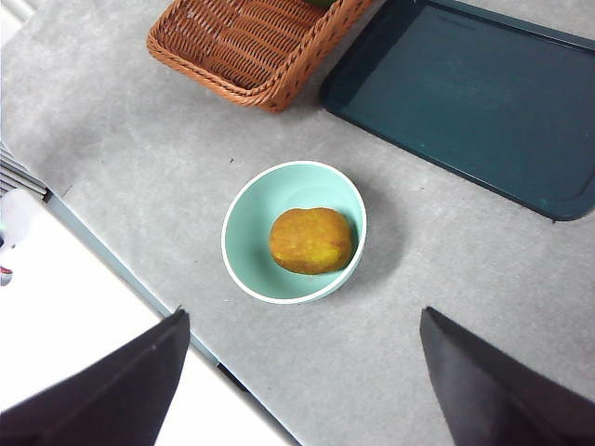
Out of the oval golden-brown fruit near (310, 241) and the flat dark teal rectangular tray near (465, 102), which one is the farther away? The flat dark teal rectangular tray.
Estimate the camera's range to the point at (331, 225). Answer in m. ~0.334 m.
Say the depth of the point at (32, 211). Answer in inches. ~19.6 in.
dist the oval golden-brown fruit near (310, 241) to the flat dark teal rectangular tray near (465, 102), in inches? ~7.6 in.
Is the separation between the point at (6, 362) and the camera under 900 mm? Yes.
